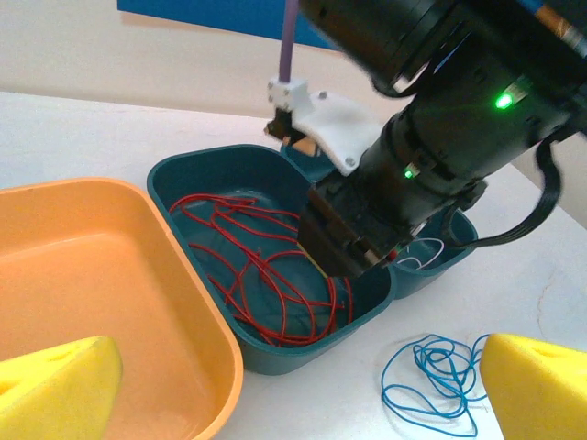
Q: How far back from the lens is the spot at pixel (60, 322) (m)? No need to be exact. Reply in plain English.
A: 0.28 m, roughly.
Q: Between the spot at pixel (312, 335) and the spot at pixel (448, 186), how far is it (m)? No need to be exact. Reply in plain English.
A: Close to 0.20 m.
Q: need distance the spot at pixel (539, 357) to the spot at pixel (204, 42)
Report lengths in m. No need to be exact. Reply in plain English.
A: Close to 0.56 m.
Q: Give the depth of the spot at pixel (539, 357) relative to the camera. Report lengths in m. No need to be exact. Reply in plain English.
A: Maybe 0.07 m.
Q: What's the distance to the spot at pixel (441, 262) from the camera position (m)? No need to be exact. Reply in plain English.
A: That's 0.45 m.
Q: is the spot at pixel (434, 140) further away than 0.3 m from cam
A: No
